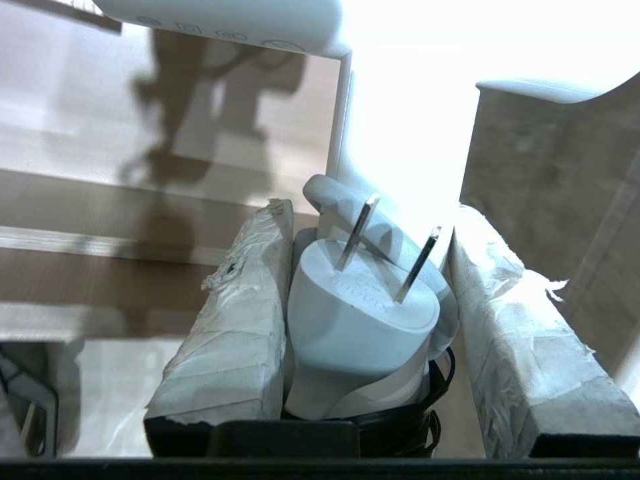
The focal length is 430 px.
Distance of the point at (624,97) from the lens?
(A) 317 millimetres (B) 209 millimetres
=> (A)
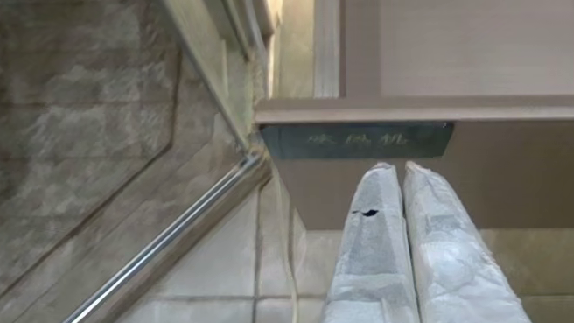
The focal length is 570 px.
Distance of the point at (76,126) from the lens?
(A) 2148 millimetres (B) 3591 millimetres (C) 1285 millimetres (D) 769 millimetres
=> (D)
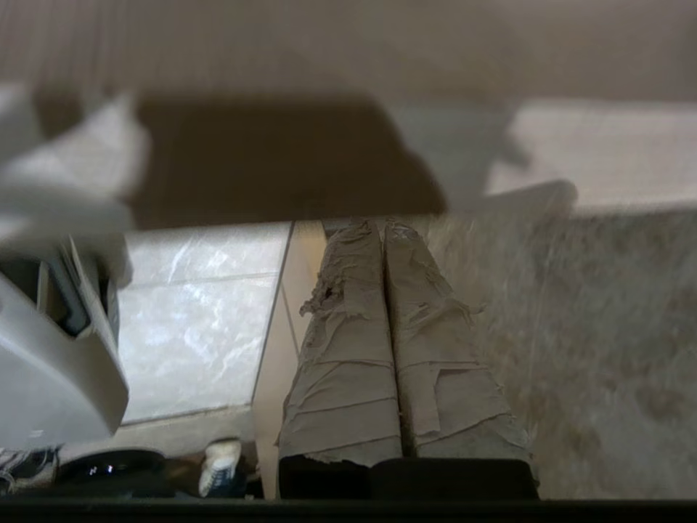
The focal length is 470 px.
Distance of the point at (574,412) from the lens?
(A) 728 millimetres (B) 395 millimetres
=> (B)
